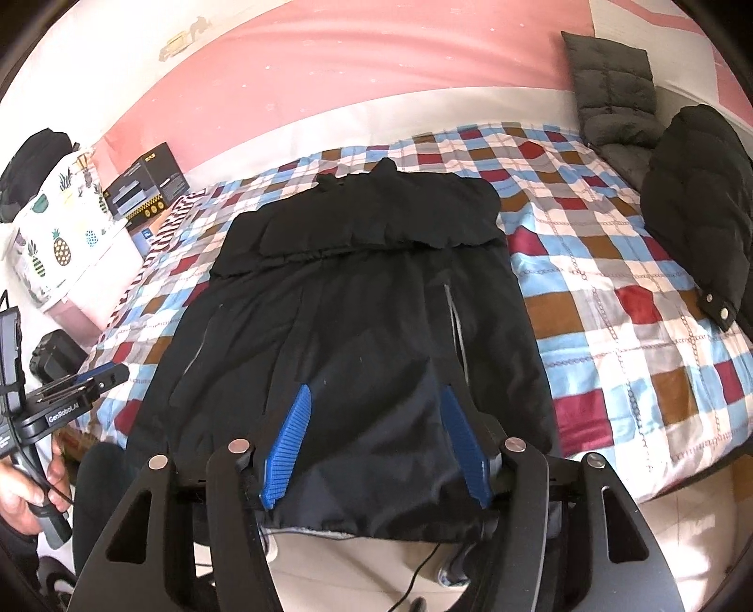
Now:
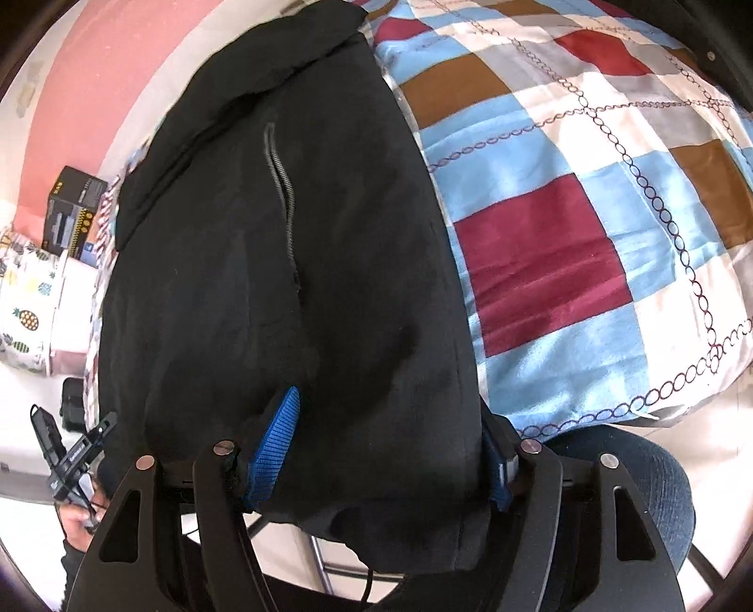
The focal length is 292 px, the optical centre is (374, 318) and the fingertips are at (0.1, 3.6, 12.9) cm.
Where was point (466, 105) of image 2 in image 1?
[561, 333]
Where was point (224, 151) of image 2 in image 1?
[393, 274]
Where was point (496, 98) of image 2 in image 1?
[576, 333]
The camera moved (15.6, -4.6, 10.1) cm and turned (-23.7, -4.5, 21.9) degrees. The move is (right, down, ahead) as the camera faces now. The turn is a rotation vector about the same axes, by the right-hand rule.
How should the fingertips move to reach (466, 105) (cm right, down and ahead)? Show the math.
Same point in image 1: (561, 333)
Lens distortion: too large to triangulate
Depth ≈ 14.9 cm
Right of the camera ≈ 6.1 cm
Down from the camera ≈ -14.1 cm
Offset = (right, down, depth) − fingertips = (6.1, -14.1, 14.9) − (0.1, 3.6, 12.9) = (6.0, -17.7, 2.0) cm
Is that point where the fingertips would close? no
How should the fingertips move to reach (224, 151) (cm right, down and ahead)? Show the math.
Same point in image 1: (393, 274)
Lens distortion: too large to triangulate
Depth ≈ 21.0 cm
Right of the camera ≈ -13.8 cm
Down from the camera ≈ -15.3 cm
Offset = (right, down, depth) − fingertips = (-13.8, -15.3, 21.0) − (0.1, 3.6, 12.9) = (-13.9, -18.9, 8.1) cm
Is that point where the fingertips would close? no
